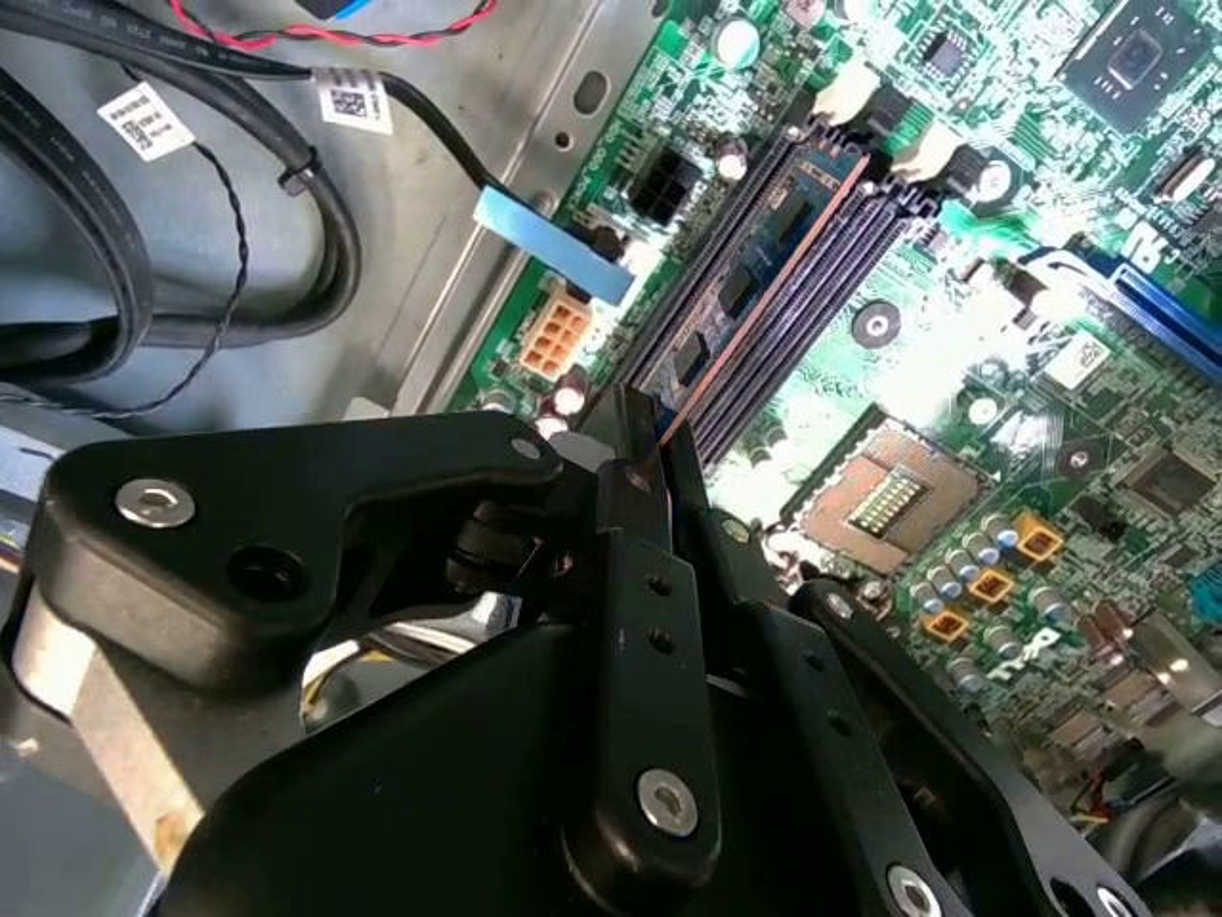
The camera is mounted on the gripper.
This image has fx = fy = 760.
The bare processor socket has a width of 39 mm.
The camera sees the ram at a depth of 169 mm.
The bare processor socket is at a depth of 213 mm.
